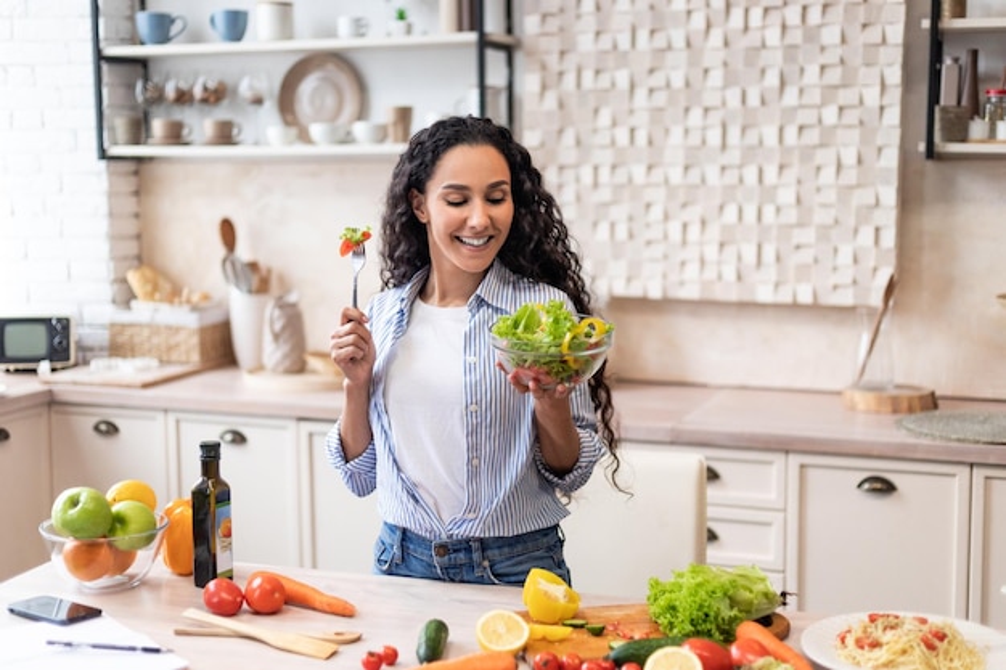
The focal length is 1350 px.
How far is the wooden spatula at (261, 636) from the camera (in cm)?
195.3
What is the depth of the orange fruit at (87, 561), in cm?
214.5
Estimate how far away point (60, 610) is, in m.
2.064
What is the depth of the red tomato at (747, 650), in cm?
178.6
